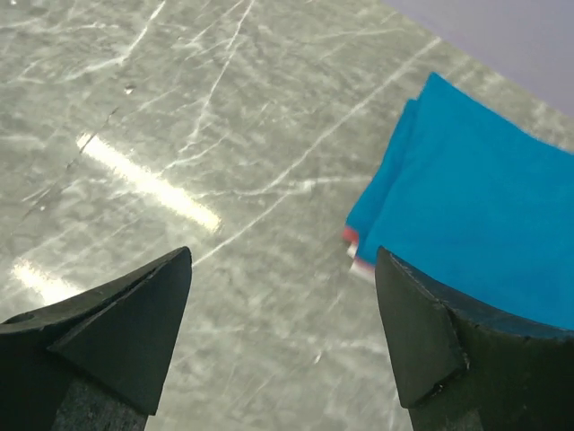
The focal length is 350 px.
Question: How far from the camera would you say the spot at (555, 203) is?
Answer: 34.5 centimeters

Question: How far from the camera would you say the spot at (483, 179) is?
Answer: 34.7 centimeters

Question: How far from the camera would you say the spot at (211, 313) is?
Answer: 36.4 centimeters

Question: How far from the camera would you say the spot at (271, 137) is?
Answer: 41.0 centimeters

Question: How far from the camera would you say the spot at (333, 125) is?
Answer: 42.1 centimeters

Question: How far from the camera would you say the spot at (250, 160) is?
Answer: 40.2 centimeters

